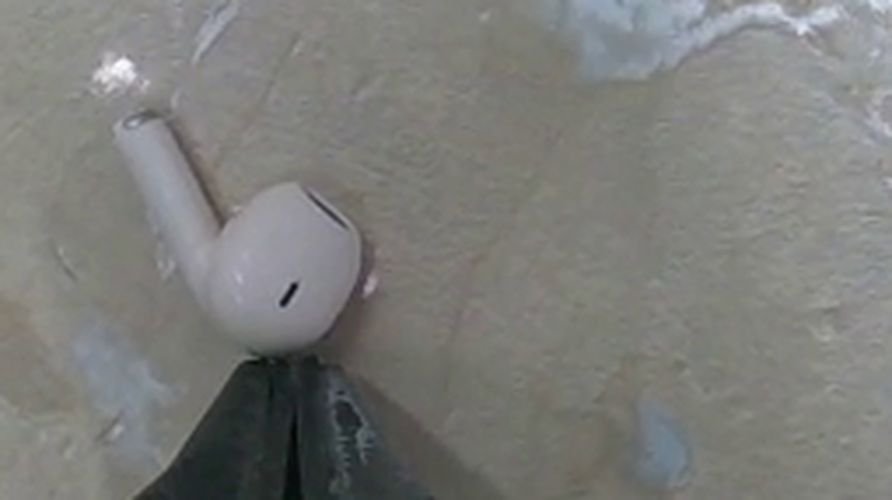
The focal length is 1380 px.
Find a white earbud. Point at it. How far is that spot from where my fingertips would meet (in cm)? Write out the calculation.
Where the fingertips would meet: at (294, 393), depth ~ 14.9 cm
White earbud: at (267, 274), depth ~ 14.7 cm
Forward = object depth - fingertip depth = 14.7 - 14.9 = -0.2 cm
Right of the fingertips ~ -0.3 cm
Down from the fingertips ~ -1.3 cm
Straight-line distance = sqrt(forward**2 + right**2 + down**2) = sqrt((-0.2)**2 + (-0.3)**2 + (-1.3)**2) = 1.3 cm
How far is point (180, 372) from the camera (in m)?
0.156
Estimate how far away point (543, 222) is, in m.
0.145
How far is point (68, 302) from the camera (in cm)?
15.8
